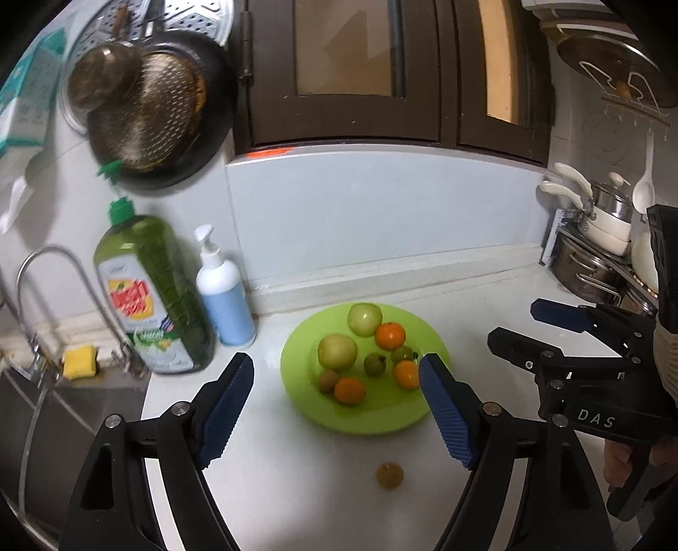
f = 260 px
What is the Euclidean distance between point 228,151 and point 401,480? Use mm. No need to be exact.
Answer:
My estimate is 443 millimeters.
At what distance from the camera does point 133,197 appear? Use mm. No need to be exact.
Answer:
275 millimeters, roughly.
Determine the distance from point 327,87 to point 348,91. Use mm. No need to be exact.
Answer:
About 35 millimeters.
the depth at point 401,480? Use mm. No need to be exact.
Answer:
Roughly 195 millimeters from the viewpoint.
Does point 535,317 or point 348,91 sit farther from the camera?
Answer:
The farther one is point 348,91.
